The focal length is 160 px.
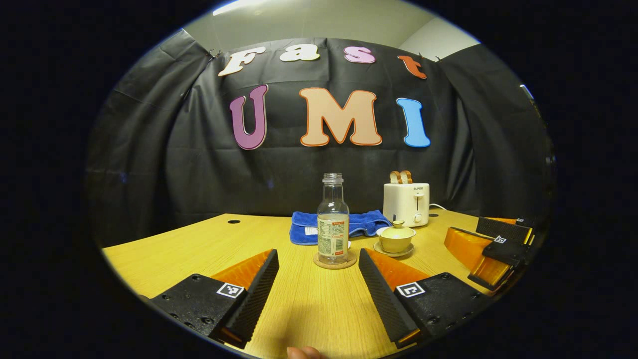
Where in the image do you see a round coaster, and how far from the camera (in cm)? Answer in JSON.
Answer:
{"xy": [337, 266], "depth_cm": 27.4}

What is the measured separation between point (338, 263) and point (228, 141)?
2.438 ft

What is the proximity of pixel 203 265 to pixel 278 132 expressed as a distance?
1.983 ft

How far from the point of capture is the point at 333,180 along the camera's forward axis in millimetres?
295

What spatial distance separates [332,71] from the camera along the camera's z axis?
0.584m

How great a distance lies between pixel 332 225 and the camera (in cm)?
27.9

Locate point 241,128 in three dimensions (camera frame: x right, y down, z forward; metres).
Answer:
(-0.360, -0.292, 0.653)

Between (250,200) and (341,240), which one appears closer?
(341,240)

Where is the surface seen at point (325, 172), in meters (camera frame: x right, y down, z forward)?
(0.029, -0.046, 0.645)

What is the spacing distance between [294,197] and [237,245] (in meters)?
0.358

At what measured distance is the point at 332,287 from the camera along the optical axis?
0.207 meters

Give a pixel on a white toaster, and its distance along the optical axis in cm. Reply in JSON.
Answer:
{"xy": [406, 203], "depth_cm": 45.5}

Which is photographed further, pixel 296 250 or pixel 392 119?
pixel 392 119

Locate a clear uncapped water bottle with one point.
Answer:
(333, 219)

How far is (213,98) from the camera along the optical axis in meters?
0.637

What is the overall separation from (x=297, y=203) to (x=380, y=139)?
476 millimetres

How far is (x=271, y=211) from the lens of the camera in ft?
2.309

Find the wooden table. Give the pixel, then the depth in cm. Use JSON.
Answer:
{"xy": [199, 249], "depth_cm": 30.1}

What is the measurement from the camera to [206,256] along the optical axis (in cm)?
27.3

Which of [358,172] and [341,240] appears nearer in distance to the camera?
[341,240]

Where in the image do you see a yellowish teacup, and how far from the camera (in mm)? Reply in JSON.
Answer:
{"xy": [395, 239], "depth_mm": 274}

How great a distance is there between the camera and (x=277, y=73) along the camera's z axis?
60.2 centimetres
